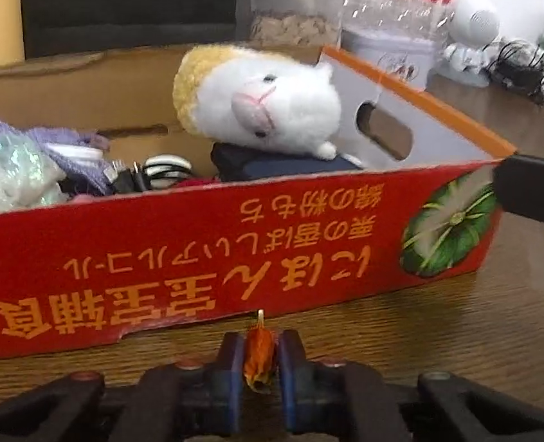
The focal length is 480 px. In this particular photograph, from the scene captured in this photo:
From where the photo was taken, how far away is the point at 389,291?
0.226 metres

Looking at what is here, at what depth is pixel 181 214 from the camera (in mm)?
156

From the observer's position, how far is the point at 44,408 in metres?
0.080

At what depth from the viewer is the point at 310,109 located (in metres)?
0.230

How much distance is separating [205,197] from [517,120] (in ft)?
1.636

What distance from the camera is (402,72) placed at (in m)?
0.546

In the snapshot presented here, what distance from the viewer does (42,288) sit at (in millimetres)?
152

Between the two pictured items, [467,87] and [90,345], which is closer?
[90,345]

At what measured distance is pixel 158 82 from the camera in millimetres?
351

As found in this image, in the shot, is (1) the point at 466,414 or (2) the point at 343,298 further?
(2) the point at 343,298

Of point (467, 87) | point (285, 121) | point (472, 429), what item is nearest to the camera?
point (472, 429)

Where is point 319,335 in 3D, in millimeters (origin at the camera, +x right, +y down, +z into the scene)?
(20, 48, 199)

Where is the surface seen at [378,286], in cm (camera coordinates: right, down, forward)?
(5.0, 3.0, 21.9)

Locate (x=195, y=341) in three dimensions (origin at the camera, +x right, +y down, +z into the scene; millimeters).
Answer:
(-31, 49, 189)

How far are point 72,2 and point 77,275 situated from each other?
41.3 centimetres

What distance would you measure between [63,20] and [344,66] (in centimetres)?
31.2

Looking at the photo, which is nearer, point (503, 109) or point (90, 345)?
point (90, 345)

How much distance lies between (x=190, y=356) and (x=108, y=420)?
0.096 m

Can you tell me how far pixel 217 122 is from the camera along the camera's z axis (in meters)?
0.252

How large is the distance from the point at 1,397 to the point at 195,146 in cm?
23.8

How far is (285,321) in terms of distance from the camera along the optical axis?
20.5cm

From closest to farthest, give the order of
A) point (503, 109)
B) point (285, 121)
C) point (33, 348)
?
1. point (33, 348)
2. point (285, 121)
3. point (503, 109)

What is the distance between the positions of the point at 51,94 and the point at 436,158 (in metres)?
0.272
